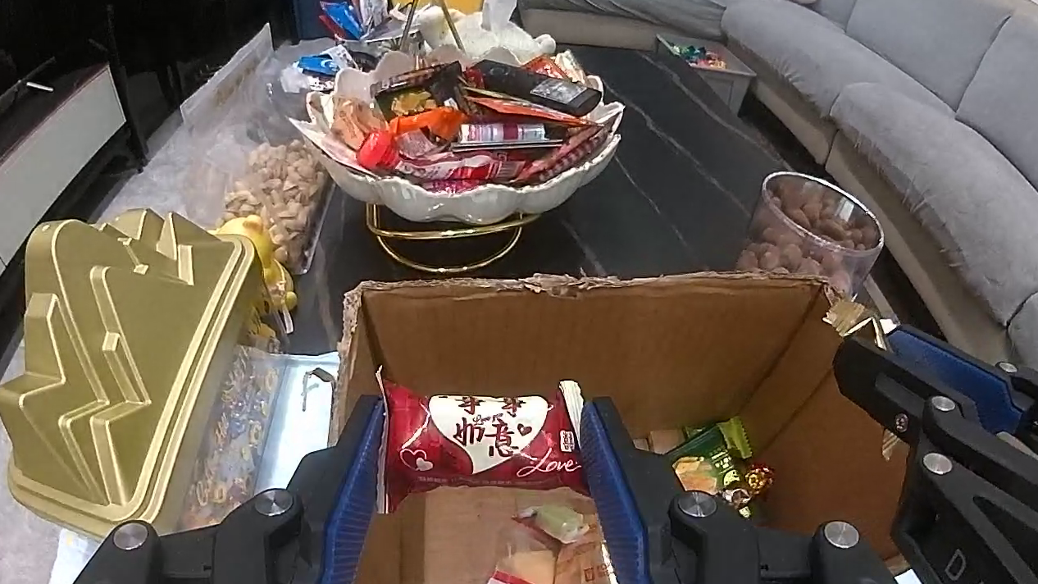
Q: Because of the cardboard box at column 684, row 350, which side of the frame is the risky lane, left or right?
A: Right
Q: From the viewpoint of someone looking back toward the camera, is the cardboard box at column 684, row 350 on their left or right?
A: Left
